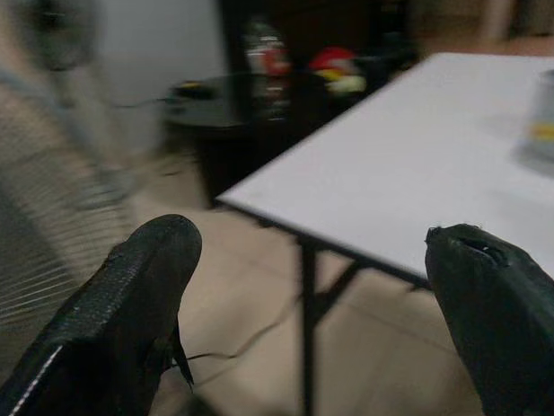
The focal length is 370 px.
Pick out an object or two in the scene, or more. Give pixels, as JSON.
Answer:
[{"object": "table leg", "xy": [306, 323]}]

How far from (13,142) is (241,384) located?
0.74 meters

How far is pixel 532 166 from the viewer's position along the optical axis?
0.37m

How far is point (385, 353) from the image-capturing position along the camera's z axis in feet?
2.98

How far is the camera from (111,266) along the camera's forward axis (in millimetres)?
69

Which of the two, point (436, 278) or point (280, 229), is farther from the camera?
point (280, 229)

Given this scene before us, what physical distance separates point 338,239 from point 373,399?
0.67 meters

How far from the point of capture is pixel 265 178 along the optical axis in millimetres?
409

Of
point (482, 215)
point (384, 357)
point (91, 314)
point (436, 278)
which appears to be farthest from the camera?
point (384, 357)

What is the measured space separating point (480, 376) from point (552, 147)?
1.292 ft

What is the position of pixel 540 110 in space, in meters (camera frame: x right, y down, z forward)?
(0.273, -0.101, 0.372)

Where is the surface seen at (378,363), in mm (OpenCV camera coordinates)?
(248, 380, 890)

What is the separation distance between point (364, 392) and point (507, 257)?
0.88m

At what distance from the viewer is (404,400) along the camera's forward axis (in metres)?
0.81

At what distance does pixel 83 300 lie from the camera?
0.06 m

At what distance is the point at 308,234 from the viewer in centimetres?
32.8

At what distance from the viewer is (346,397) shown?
2.712 feet
